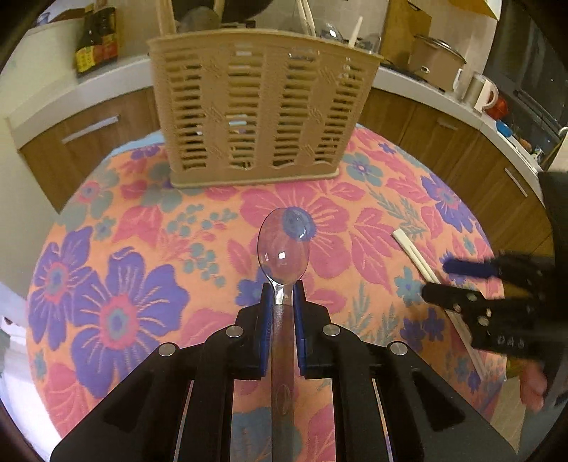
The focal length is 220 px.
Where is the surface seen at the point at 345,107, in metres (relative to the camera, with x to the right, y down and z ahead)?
(0.055, -0.115, 0.166)

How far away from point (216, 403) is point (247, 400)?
0.087m

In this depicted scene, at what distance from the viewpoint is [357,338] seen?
7.0cm

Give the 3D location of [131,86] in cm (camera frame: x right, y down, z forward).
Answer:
(-25.4, -24.8, 23.1)

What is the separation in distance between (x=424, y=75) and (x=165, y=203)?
3.553 ft

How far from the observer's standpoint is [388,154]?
0.301 metres

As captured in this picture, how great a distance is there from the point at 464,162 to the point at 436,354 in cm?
96.3

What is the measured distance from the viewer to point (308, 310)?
91mm

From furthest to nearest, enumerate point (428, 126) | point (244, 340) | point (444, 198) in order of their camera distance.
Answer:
point (428, 126) → point (444, 198) → point (244, 340)

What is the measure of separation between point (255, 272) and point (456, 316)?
0.203m

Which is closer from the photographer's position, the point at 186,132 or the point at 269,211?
the point at 186,132

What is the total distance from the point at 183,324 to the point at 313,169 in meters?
0.191

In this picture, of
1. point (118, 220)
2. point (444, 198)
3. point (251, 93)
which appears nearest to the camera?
point (251, 93)

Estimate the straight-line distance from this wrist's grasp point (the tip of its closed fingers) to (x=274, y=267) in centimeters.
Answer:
1.7

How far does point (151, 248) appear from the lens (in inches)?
6.19

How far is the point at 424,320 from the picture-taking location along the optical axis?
0.506ft

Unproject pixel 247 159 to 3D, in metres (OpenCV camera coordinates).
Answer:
(-0.034, -0.071, 0.192)

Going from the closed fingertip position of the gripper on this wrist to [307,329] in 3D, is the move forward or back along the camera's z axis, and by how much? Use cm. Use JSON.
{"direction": "back", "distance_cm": 5.1}

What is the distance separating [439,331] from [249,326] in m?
0.178

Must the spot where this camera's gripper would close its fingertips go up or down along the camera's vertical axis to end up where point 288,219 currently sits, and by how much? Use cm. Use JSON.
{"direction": "up", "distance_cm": 4.6}

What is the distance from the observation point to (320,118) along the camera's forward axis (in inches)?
6.78

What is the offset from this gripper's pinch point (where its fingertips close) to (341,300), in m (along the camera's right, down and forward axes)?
(0.044, 0.014, 0.027)

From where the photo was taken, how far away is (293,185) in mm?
222

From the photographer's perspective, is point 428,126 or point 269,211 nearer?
point 269,211

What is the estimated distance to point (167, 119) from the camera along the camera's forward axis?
5.46 inches

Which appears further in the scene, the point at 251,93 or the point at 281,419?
the point at 251,93

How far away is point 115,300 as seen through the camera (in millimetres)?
127
